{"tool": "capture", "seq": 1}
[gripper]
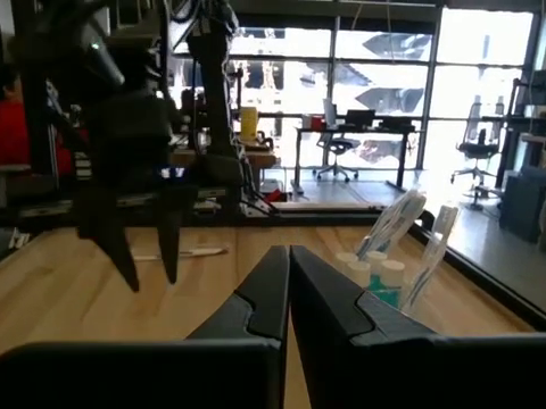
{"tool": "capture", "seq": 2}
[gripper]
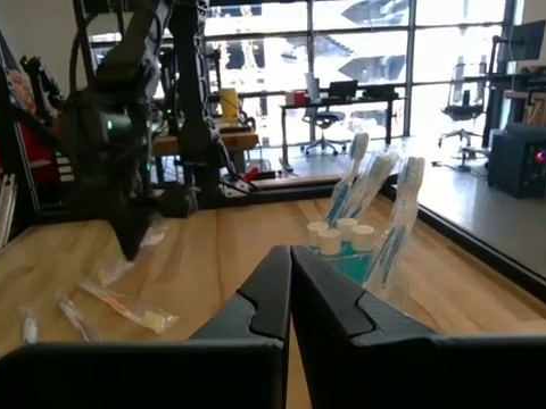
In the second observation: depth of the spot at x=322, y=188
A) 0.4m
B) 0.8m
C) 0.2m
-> B
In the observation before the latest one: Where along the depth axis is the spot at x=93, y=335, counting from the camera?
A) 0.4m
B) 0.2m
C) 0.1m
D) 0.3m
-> A
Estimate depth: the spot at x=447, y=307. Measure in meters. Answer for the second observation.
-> 0.4m.
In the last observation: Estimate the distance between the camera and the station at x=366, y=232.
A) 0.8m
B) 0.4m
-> B
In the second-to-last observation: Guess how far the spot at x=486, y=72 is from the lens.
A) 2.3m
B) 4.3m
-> B
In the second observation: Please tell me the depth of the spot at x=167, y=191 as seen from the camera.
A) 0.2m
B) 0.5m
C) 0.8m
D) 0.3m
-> B
